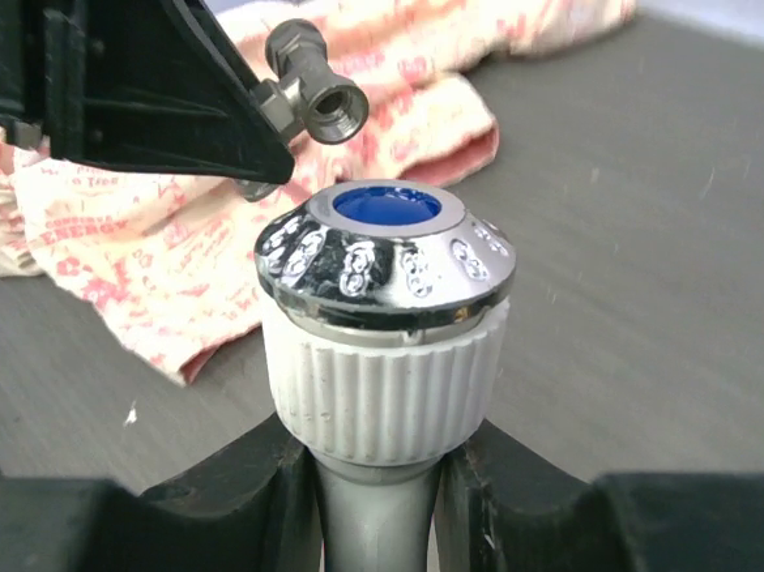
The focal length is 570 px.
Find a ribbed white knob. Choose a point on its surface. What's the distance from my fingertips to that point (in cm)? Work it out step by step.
Where the fingertips would meet: at (377, 389), depth ≈ 14.9 cm
Ribbed white knob: at (378, 405), depth ≈ 7.8 cm
Forward = object depth - fingertip depth = 7.8 - 14.9 = -7.1 cm
Right of the fingertips ≈ 0.2 cm
Down from the fingertips ≈ -0.6 cm
Straight-line distance = √(forward² + right² + down²) = √((-7.1)² + 0.2² + (-0.6)²) = 7.1 cm
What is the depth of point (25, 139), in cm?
17.5
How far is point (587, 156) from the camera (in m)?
0.472
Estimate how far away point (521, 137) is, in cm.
49.9
